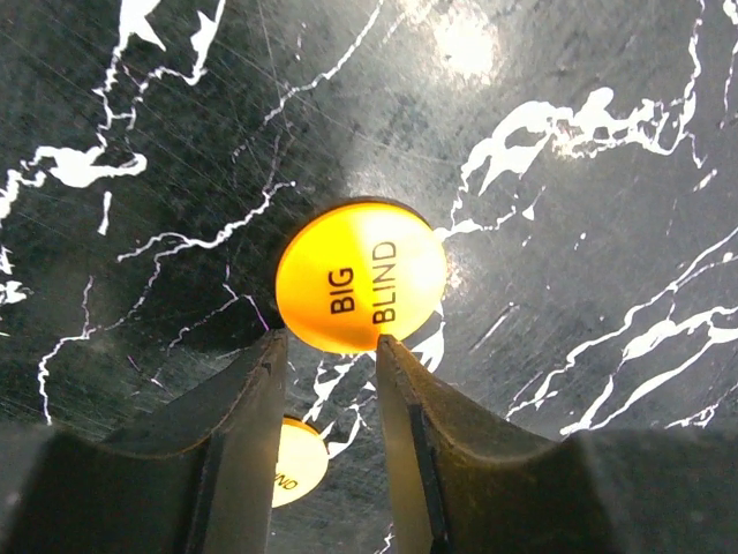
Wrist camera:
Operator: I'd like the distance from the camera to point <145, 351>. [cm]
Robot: Approx. 13.8 cm
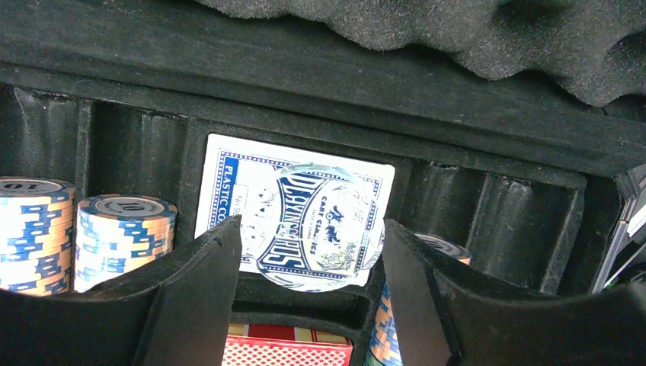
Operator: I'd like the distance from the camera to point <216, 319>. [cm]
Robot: Approx. 10.9 cm
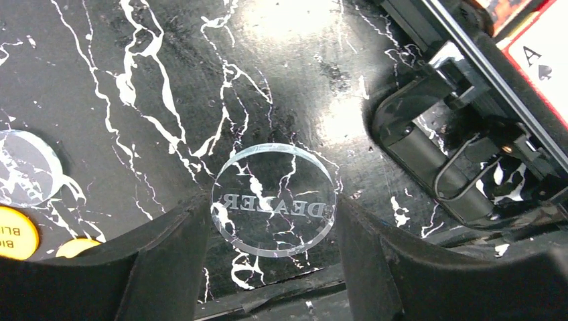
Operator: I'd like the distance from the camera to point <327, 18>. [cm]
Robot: Approx. 18.3 cm
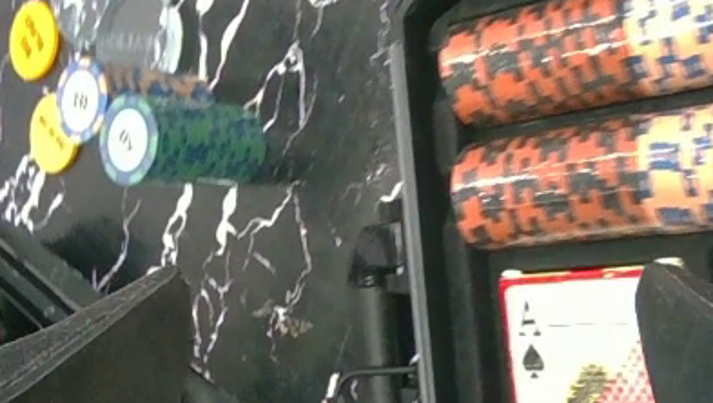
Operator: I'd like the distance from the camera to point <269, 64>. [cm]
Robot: Approx. 39.3 cm
